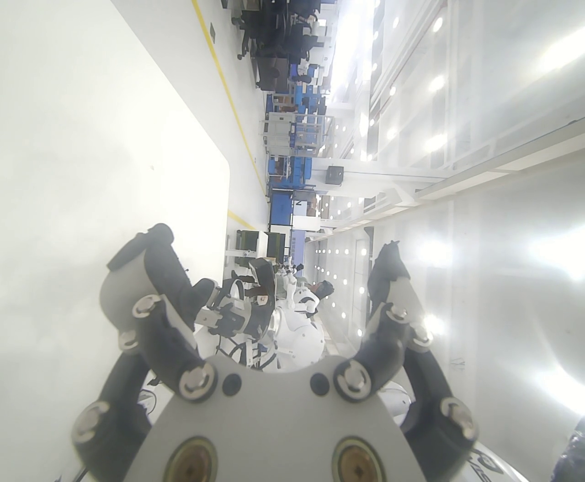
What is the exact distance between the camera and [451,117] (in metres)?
4.20

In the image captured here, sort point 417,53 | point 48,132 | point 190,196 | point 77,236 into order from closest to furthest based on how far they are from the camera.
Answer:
point 48,132 < point 77,236 < point 190,196 < point 417,53

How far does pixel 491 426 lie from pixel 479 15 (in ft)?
22.96

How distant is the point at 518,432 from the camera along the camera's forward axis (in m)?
2.98

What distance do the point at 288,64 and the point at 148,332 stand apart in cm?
460.8

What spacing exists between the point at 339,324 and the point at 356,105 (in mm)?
6347

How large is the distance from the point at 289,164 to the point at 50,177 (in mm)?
5804

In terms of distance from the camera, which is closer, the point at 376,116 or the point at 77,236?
the point at 77,236

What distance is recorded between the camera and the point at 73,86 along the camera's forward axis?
0.23 meters

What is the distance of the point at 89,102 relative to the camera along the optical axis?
0.25m

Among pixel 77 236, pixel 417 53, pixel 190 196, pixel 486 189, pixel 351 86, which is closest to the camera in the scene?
pixel 77 236

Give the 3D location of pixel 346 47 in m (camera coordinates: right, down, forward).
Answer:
(1.593, -4.726, 5.012)

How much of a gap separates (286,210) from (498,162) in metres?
4.62

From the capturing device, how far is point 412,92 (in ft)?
15.99

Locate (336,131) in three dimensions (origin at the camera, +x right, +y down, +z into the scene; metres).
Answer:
(1.618, -3.172, 5.972)

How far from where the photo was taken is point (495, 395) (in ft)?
10.88

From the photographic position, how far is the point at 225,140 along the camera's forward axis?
2634 mm

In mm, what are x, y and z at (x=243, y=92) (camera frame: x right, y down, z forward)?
(-596, -2328, 3238)

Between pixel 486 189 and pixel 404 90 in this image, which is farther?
pixel 404 90

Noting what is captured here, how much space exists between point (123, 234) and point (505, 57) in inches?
229.67

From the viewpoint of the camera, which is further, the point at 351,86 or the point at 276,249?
the point at 351,86

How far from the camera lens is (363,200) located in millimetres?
6374

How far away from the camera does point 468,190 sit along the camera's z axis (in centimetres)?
429.5
